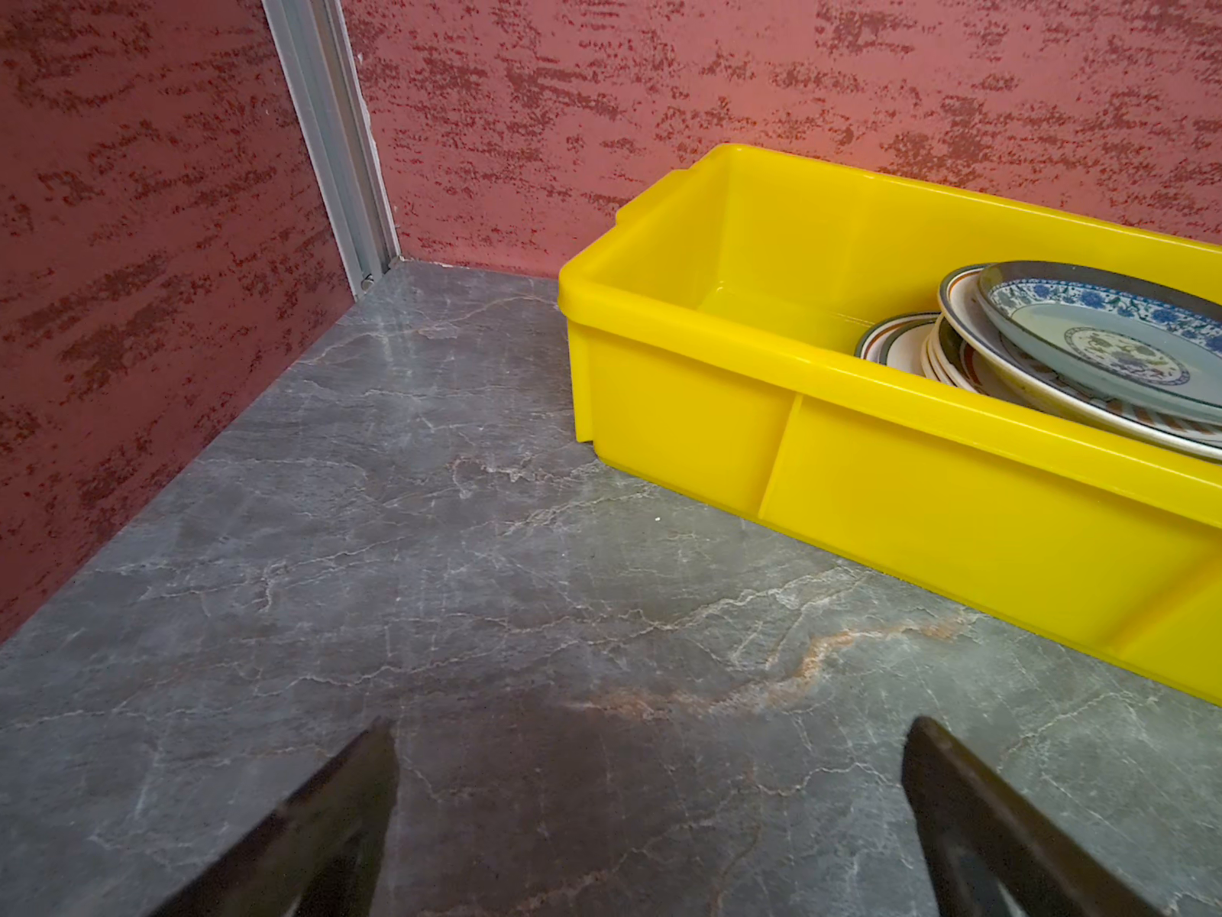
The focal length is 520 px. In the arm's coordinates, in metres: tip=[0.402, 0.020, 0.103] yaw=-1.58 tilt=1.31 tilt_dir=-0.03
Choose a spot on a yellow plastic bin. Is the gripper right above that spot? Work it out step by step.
Yellow plastic bin: at (1217, 581)
Going straight down, the gripper lands at: (623, 881)
Error right in the picture ≈ 0.190 m
Error up in the picture ≈ 0.063 m
Picture right, in the arm's axes = (cos(yaw), sin(yaw)) = (cos(-1.58), sin(-1.58)) = (-0.009, -1.000)
Picture up, in the arm's axes = (-sin(yaw), cos(yaw)) = (1.000, -0.009)
Move = error right × picture right + error up × picture up = 0.190 × (-0.009, -1.000) + 0.063 × (1.000, -0.009) = (0.061, -0.191) m
Target = tip + move = (0.402, 0.020) + (0.061, -0.191) = (0.463, -0.171) m
Length of the move = √(0.061² + (-0.191)²) = 0.201 m
Lined up (within 0.02 m)? 0.201 ≥ 0.02, so no
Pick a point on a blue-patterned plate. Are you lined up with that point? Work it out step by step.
Blue-patterned plate: at (1156, 348)
Going straight down, the gripper lands at: (623, 881)
Error right in the picture ≈ 0.272 m
Error up in the picture ≈ 0.200 m
Picture right, in the arm's axes = (cos(yaw), sin(yaw)) = (cos(-1.58), sin(-1.58)) = (-0.009, -1.000)
Picture up, in the arm's axes = (-sin(yaw), cos(yaw)) = (1.000, -0.009)
Move = error right × picture right + error up × picture up = 0.272 × (-0.009, -1.000) + 0.200 × (1.000, -0.009) = (0.198, -0.274) m
Target = tip + move = (0.402, 0.020) + (0.198, -0.274) = (0.600, -0.254) m
Length of the move = √(0.198² + (-0.274)²) = 0.338 m
Lined up (within 0.02 m)? 0.338 ≥ 0.02, so no
